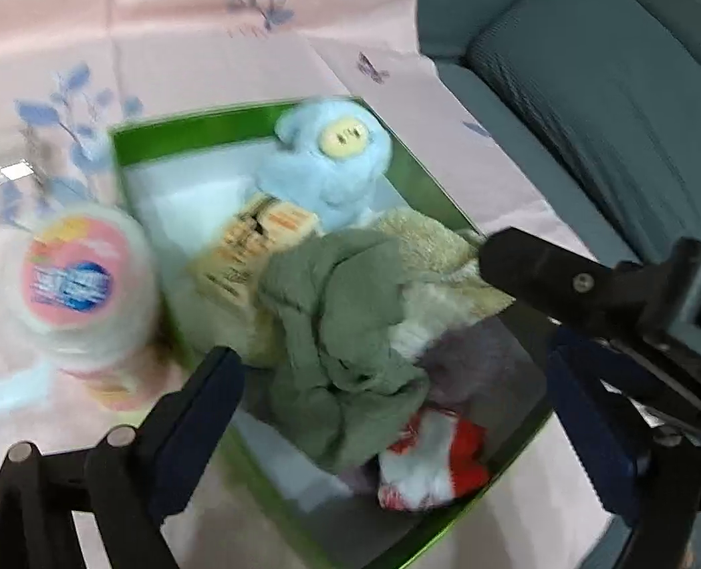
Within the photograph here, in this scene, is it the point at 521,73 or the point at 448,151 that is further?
the point at 521,73

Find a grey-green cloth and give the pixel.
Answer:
(344, 331)

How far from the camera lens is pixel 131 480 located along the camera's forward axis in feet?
0.219

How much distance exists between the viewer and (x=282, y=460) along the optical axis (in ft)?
0.698

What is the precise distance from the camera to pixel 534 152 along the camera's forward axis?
23.25 inches

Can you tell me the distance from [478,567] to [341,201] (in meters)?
0.258

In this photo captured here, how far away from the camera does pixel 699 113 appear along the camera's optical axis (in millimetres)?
456

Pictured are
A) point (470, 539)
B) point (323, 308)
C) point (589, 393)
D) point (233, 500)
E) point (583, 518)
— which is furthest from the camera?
point (583, 518)

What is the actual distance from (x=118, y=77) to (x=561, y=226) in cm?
54.8

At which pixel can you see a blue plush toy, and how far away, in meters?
(331, 164), 0.241 meters

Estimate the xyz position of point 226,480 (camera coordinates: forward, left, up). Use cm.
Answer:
(19.8, 6.9, -10.7)

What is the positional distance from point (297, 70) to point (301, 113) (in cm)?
21.5

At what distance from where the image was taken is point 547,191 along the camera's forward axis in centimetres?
53.2

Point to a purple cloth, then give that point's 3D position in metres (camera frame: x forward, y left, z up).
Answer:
(478, 358), at (0.211, -0.068, -0.041)

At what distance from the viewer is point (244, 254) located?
227 mm

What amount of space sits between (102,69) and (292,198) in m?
0.277

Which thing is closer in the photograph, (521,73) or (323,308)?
(323,308)

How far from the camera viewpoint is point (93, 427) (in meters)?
0.186

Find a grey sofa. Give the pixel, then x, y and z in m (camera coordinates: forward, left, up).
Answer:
(631, 84), at (0.501, -0.462, 0.325)

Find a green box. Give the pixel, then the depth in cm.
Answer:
(397, 565), 14.1 cm

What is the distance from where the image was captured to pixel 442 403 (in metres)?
0.223

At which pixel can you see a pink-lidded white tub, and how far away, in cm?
(77,291), 12.3 cm

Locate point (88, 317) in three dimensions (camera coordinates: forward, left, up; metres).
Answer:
(0.121, 0.091, -0.014)
